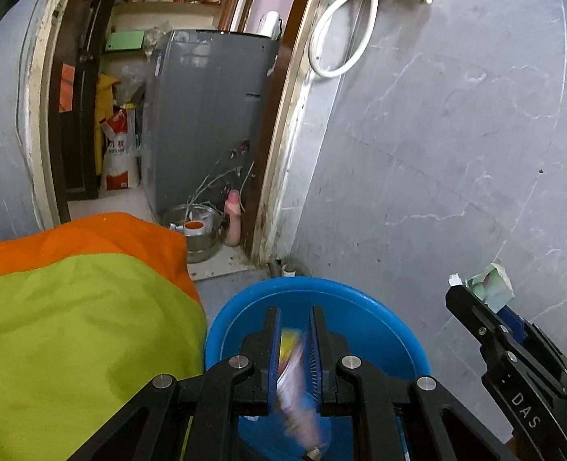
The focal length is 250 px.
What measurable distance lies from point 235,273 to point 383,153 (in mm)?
646

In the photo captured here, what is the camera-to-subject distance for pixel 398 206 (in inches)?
21.82

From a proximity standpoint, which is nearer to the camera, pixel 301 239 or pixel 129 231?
pixel 129 231

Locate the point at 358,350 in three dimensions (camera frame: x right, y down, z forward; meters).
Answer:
(0.115, 0.181, 0.335)

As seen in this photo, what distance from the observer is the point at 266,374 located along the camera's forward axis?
0.233 feet

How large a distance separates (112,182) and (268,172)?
1.057m

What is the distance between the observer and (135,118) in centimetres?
117.3

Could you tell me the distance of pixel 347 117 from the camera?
652 mm

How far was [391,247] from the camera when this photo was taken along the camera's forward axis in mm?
586

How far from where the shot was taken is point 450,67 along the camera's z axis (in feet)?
1.195

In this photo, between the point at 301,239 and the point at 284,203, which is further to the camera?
the point at 301,239

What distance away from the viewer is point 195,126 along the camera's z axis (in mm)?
875

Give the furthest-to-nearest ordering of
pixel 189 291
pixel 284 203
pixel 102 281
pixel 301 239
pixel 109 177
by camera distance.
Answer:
1. pixel 109 177
2. pixel 301 239
3. pixel 284 203
4. pixel 189 291
5. pixel 102 281

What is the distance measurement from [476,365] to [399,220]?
0.406 metres

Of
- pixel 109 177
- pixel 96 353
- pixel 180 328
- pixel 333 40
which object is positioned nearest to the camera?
pixel 96 353

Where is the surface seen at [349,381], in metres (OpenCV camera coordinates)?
(0.021, 0.048, 0.068)

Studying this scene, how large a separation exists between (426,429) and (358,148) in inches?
26.68

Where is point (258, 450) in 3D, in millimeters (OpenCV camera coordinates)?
(-21, 166, 134)

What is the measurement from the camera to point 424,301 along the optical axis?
505mm

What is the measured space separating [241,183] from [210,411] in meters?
0.984

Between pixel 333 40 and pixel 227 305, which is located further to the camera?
pixel 333 40

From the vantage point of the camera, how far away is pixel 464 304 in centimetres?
11.2

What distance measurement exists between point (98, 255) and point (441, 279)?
59.6 cm
